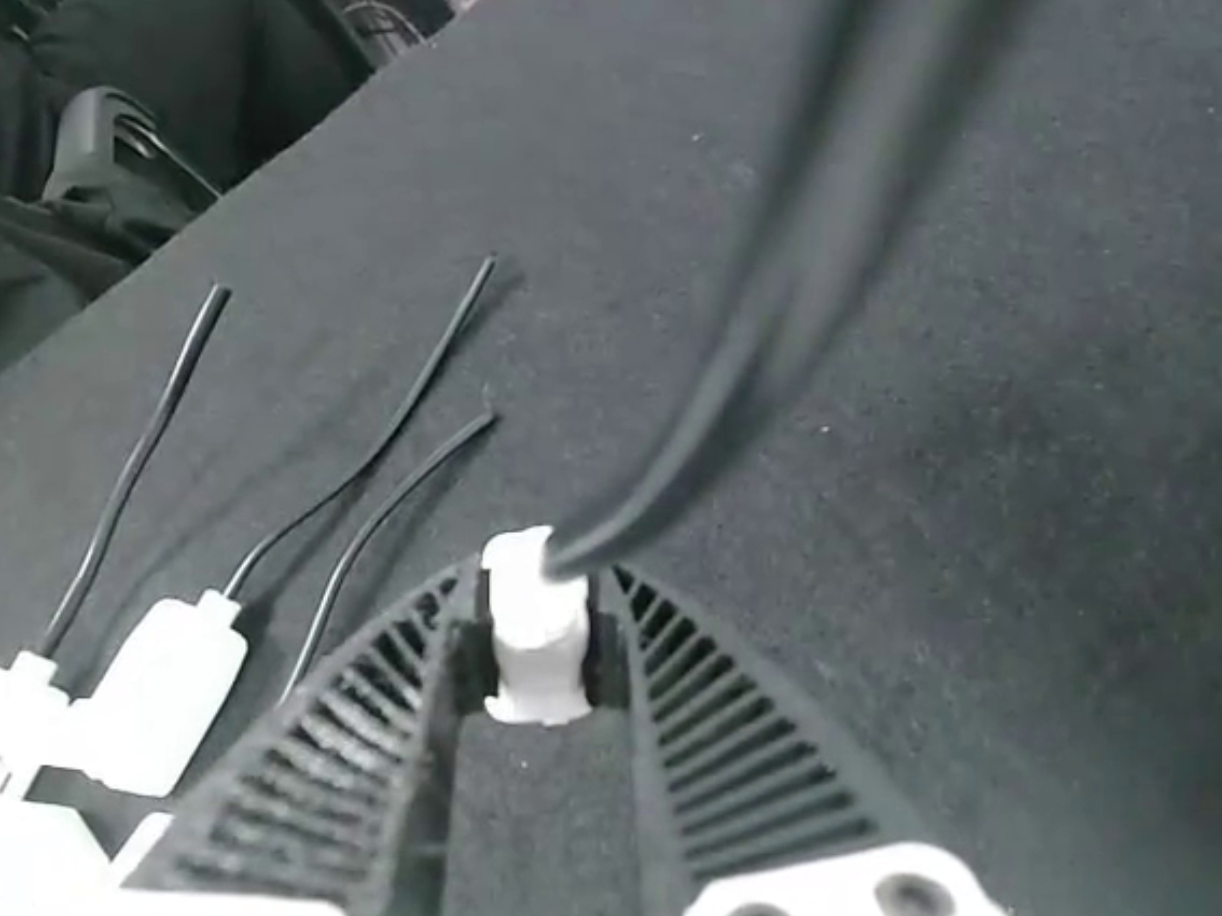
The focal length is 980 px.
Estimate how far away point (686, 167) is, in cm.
29.2
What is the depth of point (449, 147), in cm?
34.5
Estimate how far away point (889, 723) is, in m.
0.202
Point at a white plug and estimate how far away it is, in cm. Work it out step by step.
Location: (542, 623)
Edges: (494, 626), (589, 623)
Apparent size = sqrt((589 - 494)^2 + (626 - 623)^2) = 95 px
True size ≈ 1.2 cm
Distance from the camera = focal length * true size / apparent size = 980 * 1.2 / 95 = 12.4 cm
